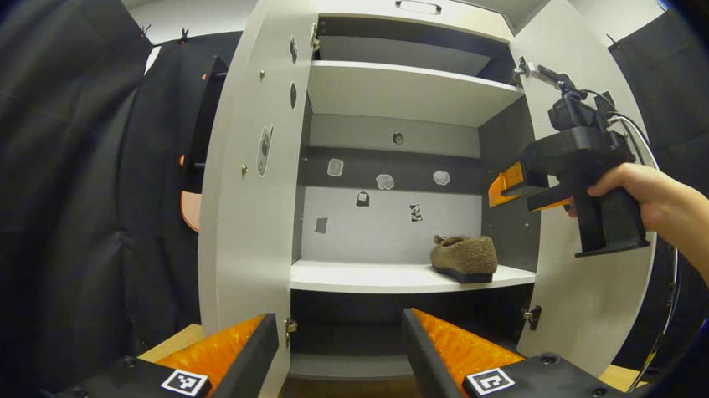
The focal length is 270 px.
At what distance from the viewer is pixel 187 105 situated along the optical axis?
96.2 cm

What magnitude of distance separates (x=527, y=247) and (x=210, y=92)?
1.33m

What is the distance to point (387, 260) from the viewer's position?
0.82 m

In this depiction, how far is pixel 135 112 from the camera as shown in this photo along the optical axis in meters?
0.76

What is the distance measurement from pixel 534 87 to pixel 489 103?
0.564 ft

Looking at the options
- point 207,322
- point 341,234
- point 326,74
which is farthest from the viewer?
point 341,234

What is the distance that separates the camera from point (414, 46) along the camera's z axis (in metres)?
0.67

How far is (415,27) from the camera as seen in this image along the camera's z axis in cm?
58.0

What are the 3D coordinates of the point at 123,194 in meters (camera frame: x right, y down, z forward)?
(-0.853, -0.014, 0.722)

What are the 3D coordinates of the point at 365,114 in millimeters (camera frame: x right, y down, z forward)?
(38, -308, 827)

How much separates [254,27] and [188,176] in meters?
0.96

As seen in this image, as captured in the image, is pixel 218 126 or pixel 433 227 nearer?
pixel 218 126

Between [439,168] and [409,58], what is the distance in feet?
1.38

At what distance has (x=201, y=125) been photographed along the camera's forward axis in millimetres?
958

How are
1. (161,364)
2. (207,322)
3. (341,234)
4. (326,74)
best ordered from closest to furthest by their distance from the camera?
(161,364)
(207,322)
(326,74)
(341,234)

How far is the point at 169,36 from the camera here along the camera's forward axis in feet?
3.39

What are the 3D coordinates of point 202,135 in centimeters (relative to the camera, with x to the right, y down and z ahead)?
(-63.0, -30.2, 95.6)

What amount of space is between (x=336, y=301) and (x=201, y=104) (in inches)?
41.20

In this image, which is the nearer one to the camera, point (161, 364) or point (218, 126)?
point (161, 364)

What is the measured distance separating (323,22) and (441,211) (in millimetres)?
736

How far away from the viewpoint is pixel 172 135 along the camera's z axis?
0.93 m

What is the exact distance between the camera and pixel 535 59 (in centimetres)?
46.1

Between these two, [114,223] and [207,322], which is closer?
[207,322]
